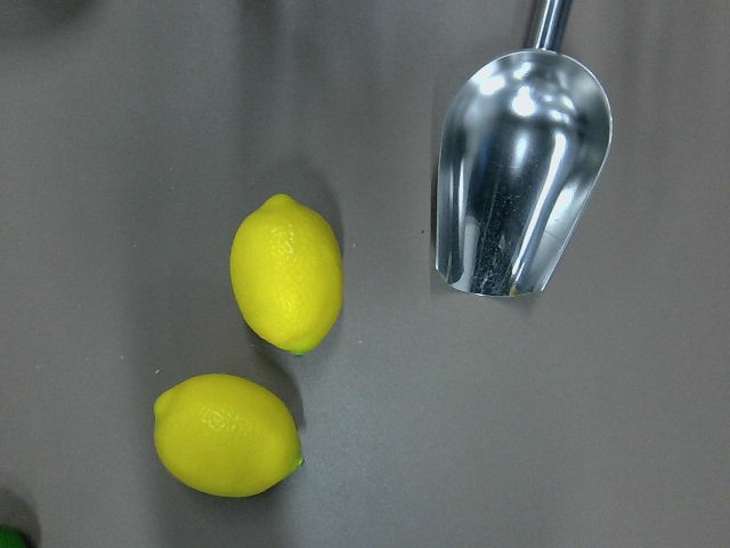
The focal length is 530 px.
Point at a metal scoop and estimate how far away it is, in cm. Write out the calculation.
Location: (526, 139)
Edges: (460, 289), (561, 55)
Size in the image = √((561 − 460)² + (289 − 55)²) = 255 px
Physical size ≈ 14.8 cm
Depth = focal length × physical size / size in the image = 530 × 14.8 / 255 = 30.8 cm
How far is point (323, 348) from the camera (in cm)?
35.2
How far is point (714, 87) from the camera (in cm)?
34.4
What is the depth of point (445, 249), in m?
0.336
